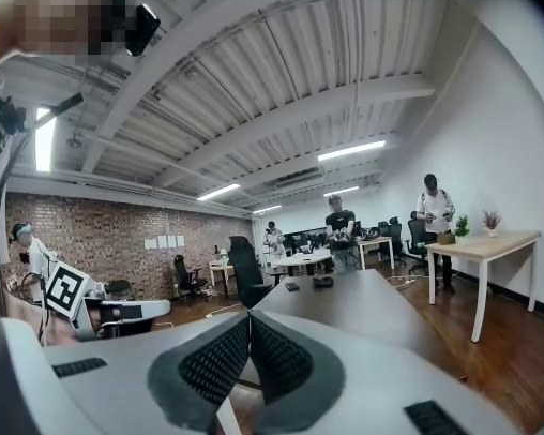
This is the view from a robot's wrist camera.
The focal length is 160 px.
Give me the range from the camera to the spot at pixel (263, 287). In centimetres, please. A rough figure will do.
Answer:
About 147 cm
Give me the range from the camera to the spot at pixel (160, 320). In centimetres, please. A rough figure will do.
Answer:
About 213 cm
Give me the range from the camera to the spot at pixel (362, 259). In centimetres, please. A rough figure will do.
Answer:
About 361 cm
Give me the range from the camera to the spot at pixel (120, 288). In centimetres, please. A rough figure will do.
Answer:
About 204 cm
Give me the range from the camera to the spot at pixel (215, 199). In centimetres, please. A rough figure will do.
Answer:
About 517 cm
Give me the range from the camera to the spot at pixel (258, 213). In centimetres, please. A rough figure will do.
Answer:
About 579 cm
